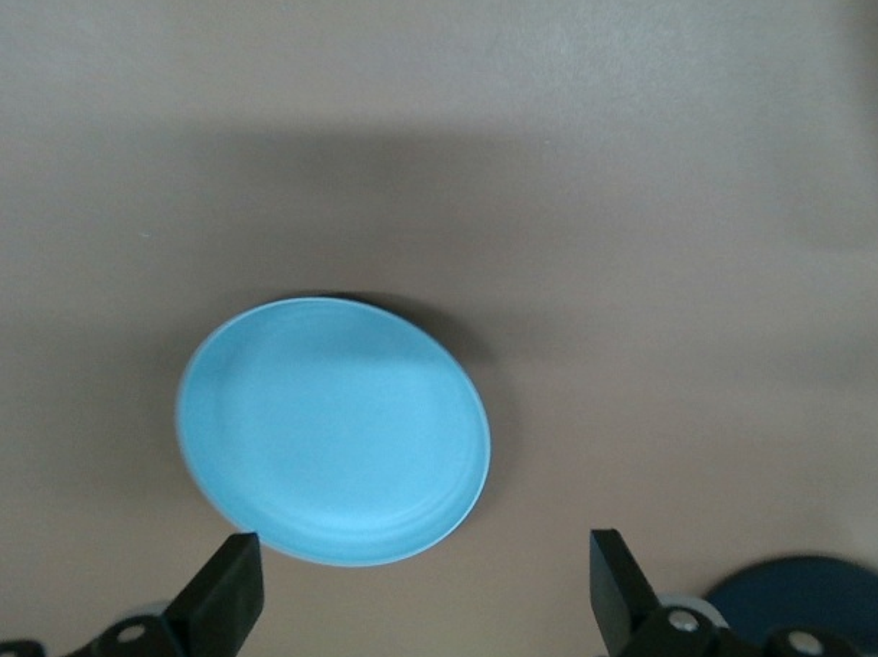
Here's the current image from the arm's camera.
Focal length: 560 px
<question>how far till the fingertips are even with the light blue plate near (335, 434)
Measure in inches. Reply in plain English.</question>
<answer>That'd be 8.4 in.</answer>
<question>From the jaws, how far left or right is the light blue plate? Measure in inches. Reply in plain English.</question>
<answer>3.0 in to the left, roughly.</answer>
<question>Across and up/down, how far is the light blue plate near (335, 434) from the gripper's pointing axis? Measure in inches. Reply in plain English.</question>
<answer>You'd move 3.0 in to the left and 1.3 in down.</answer>
